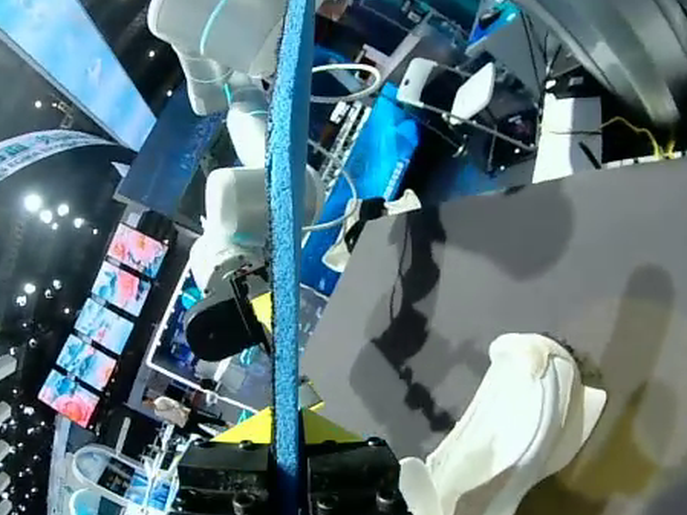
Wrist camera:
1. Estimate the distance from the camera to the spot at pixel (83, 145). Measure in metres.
3.76 m
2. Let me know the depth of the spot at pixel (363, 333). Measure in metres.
0.68 m
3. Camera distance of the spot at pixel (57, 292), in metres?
4.38 m
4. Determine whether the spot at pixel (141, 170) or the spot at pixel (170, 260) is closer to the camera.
the spot at pixel (141, 170)
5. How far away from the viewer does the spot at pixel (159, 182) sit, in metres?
2.17 m
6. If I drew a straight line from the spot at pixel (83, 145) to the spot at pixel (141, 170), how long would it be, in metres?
3.36 m
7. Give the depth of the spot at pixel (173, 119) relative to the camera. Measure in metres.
2.22 m
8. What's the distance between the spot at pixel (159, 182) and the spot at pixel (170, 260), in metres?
4.09 m
